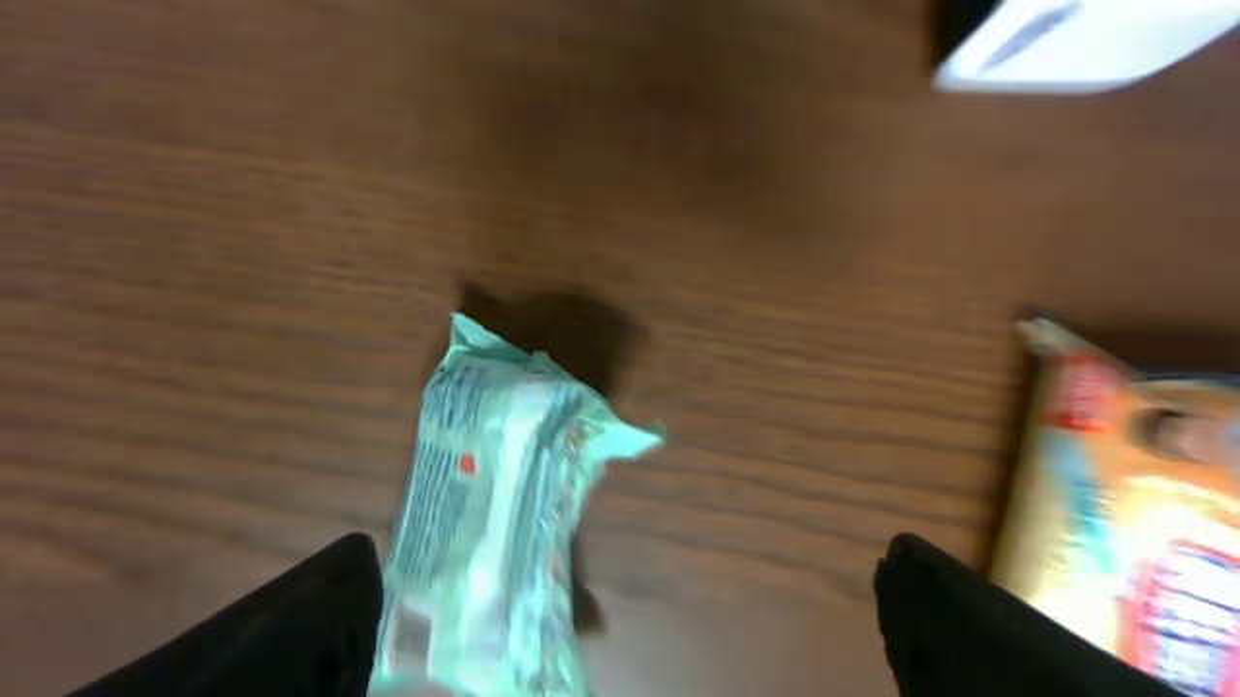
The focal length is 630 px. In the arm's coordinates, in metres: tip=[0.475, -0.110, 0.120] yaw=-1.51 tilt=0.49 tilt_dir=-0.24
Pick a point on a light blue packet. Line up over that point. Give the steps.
Light blue packet: at (524, 434)
Spot straight below the gripper: (564, 452)
Error right in the image ≈ -0.013 m
Error up in the image ≈ 0.013 m
Image right, in the arm's axes = (cos(yaw), sin(yaw)) = (cos(-1.51), sin(-1.51)) = (0.061, -0.998)
Image up, in the arm's axes = (-sin(yaw), cos(yaw)) = (0.998, 0.061)
Move = error right * image right + error up * image up = -0.013 * (0.061, -0.998) + 0.013 * (0.998, 0.061) = (0.012, 0.014) m
Target = tip + move = (0.475, -0.110) + (0.012, 0.014) = (0.487, -0.096) m
Distance to move = sqrt(0.012^2 + 0.014^2) = 0.018 m
Lined up before moving (within 0.02 m)? 0.018 < 0.02, so yes
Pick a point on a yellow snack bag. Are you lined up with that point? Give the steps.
Yellow snack bag: at (1116, 554)
Spot straight below the gripper: (564, 452)
Error right in the image ≈ 0.172 m
Error up in the image ≈ -0.028 m
Image right, in the arm's axes = (cos(yaw), sin(yaw)) = (cos(-1.51), sin(-1.51)) = (0.061, -0.998)
Image up, in the arm's axes = (-sin(yaw), cos(yaw)) = (0.998, 0.061)
Move = error right * image right + error up * image up = 0.172 * (0.061, -0.998) + (-0.028) * (0.998, 0.061) = (-0.017, -0.173) m
Target = tip + move = (0.475, -0.110) + (-0.017, -0.173) = (0.458, -0.283) m
Distance to move = sqrt((-0.017)^2 + (-0.173)^2) = 0.174 m
Lined up (within 0.02 m)? 0.174 >= 0.02, so no
